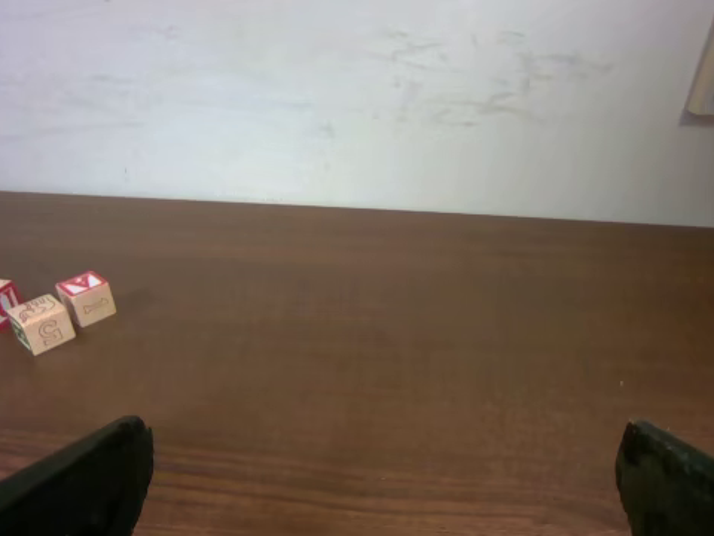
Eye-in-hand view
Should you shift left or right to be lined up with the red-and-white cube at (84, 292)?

Left

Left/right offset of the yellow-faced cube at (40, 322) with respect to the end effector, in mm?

256mm to the left

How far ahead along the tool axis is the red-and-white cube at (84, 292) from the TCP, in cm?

26.8cm

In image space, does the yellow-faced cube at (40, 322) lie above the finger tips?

Yes

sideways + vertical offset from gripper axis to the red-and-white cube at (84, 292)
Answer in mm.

241mm to the left, then 108mm down

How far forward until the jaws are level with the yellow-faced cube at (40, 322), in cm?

23.3cm

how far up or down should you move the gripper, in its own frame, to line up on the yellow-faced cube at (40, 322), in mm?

114mm down

